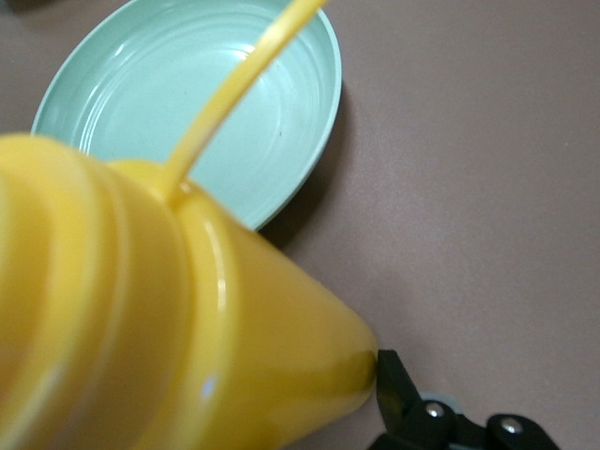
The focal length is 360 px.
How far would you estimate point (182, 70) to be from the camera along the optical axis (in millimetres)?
242

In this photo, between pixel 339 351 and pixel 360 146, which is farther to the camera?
pixel 360 146

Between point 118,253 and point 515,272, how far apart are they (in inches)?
6.30

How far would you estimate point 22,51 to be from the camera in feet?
1.01

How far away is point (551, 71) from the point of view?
182 mm

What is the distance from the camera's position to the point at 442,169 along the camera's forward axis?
0.591 ft

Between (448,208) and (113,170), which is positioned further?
(448,208)

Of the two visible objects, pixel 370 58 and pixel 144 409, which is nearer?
pixel 144 409

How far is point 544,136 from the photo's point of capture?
17.3 centimetres

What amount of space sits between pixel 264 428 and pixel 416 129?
6.44 inches

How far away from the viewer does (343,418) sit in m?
0.16

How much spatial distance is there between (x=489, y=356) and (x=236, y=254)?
0.13m

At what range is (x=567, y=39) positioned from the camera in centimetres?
18.5

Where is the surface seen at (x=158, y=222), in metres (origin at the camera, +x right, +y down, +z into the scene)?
(-0.025, -0.001, 0.063)

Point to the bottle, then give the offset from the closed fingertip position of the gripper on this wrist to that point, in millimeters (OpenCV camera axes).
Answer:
[169,320], offset (-11, -44, -105)

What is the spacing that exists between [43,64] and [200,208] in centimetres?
32.2

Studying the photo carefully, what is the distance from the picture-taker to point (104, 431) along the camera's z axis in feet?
0.18

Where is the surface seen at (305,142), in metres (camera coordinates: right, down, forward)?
(0.002, -0.044, 0.190)
